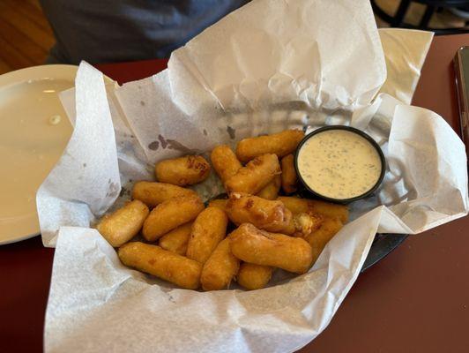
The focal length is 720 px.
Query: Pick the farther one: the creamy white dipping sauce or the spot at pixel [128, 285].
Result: the creamy white dipping sauce
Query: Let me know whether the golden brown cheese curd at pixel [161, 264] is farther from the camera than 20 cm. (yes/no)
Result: yes
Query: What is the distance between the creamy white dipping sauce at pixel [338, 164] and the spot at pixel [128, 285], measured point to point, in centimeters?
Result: 19.1 cm
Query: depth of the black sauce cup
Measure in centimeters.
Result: 58.1 cm
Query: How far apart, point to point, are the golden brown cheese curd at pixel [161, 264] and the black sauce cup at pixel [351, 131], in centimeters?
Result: 18.7 cm
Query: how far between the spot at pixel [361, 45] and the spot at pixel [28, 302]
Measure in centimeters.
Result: 31.8 cm
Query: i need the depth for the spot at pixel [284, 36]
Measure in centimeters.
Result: 57.6 cm
